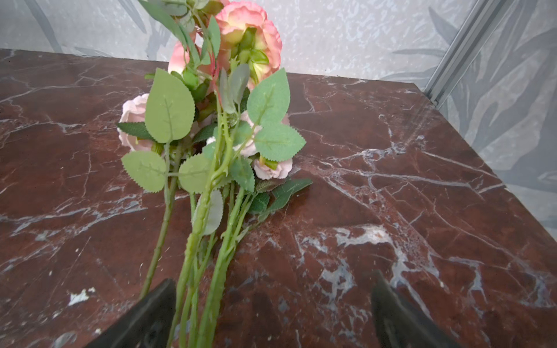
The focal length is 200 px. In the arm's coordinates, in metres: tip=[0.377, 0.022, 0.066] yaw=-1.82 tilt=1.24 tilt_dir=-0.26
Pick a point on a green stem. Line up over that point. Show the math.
Green stem: pixel (169, 191)
Going straight down, the gripper lands at: (269, 315)
Error right in the picture ≈ -0.081 m
Error up in the picture ≈ 0.066 m
Picture right, in the arm's axes = (cos(yaw), sin(yaw)) = (cos(-1.82), sin(-1.82)) = (-0.247, -0.969)
Picture up, in the arm's axes = (-sin(yaw), cos(yaw)) = (0.969, -0.247)
Move = error right · picture right + error up · picture up = -0.081 · (-0.247, -0.969) + 0.066 · (0.969, -0.247) = (0.084, 0.062) m
Target = tip + move = (0.377, 0.022) + (0.084, 0.062) = (0.461, 0.084) m
Length of the move = √(0.084² + 0.062²) = 0.104 m
Lined up to begin with (within 0.02 m)? 0.104 ≥ 0.02, so no
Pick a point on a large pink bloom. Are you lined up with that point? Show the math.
Large pink bloom: pixel (242, 15)
Going straight down, the gripper lands at: (269, 315)
Error right in the picture ≈ -0.034 m
Error up in the picture ≈ 0.202 m
Picture right, in the arm's axes = (cos(yaw), sin(yaw)) = (cos(-1.82), sin(-1.82)) = (-0.247, -0.969)
Picture up, in the arm's axes = (-sin(yaw), cos(yaw)) = (0.969, -0.247)
Move = error right · picture right + error up · picture up = -0.034 · (-0.247, -0.969) + 0.202 · (0.969, -0.247) = (0.204, -0.017) m
Target = tip + move = (0.377, 0.022) + (0.204, -0.017) = (0.581, 0.005) m
Length of the move = √(0.204² + (-0.017)²) = 0.205 m
Lined up (within 0.02 m)? 0.205 ≥ 0.02, so no
